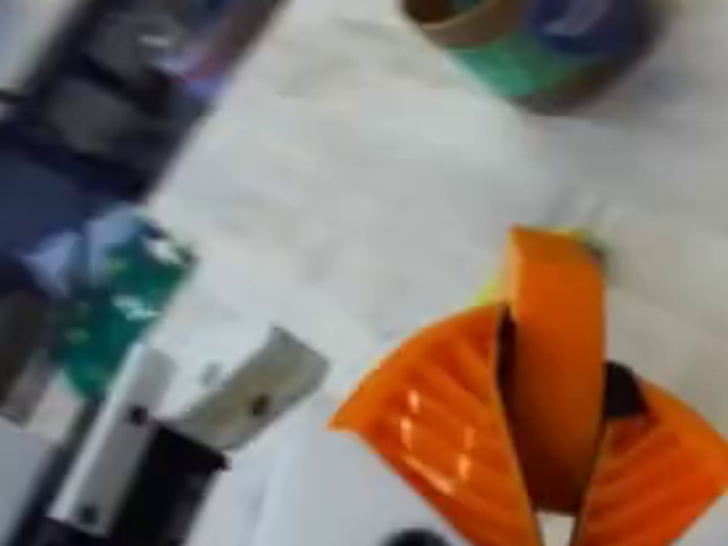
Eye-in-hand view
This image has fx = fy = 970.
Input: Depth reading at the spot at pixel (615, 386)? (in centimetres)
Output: 17.6 cm
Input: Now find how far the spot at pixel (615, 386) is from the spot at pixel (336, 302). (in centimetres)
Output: 50.6 cm
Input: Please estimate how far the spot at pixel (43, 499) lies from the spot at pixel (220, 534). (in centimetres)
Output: 27.9 cm
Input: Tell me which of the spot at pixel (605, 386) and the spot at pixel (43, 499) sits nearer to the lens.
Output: The spot at pixel (605, 386)
